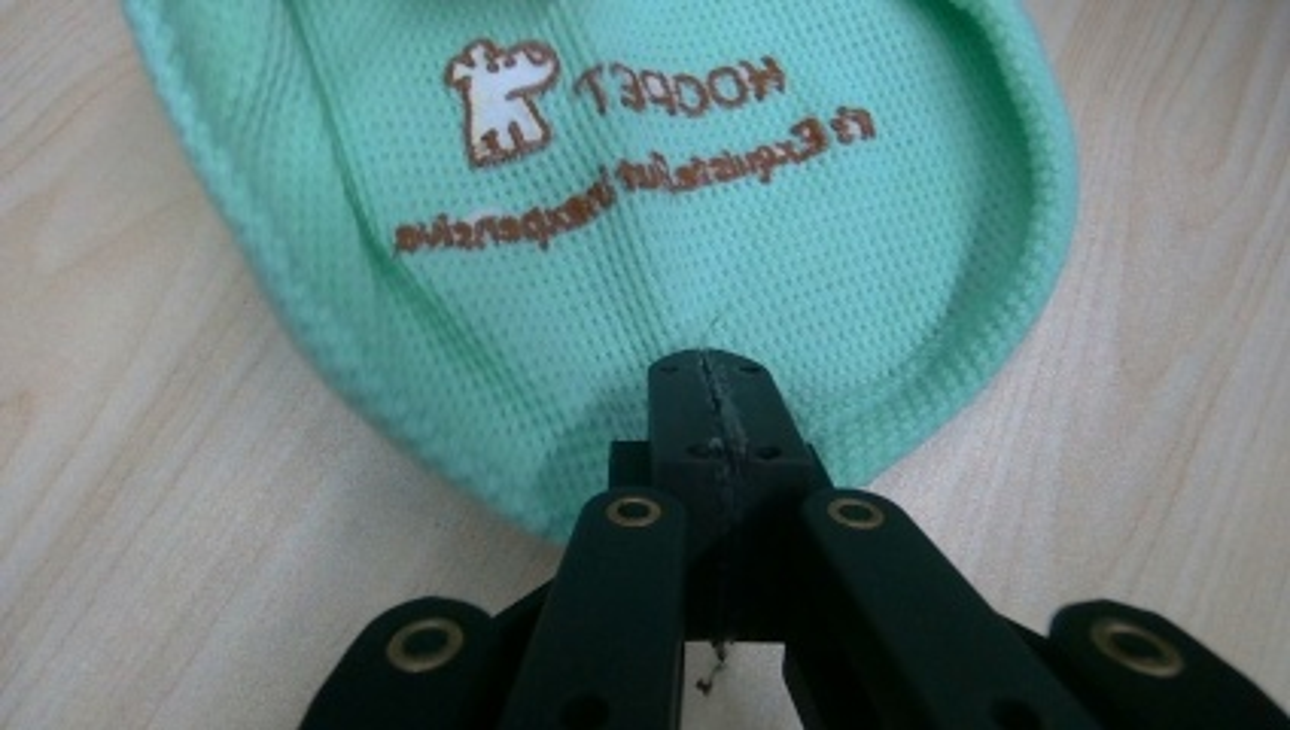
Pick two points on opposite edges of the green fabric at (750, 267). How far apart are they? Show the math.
True size ≈ 12.0 cm
Edges: (257, 267), (1057, 267)
Size in pixels = 1057 - 257 = 800 px
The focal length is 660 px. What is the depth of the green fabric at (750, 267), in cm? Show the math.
Depth = focal length × true size / size in pixels = 660 × 12.0 / 800 = 9.9 cm
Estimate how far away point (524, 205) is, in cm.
9.9
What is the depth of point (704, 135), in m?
0.106
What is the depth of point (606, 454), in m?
0.092
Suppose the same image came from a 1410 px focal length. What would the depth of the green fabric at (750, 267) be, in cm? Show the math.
Depth = focal length × true size / size in pixels = 1410 × 12.0 / 800 = 21.1 cm
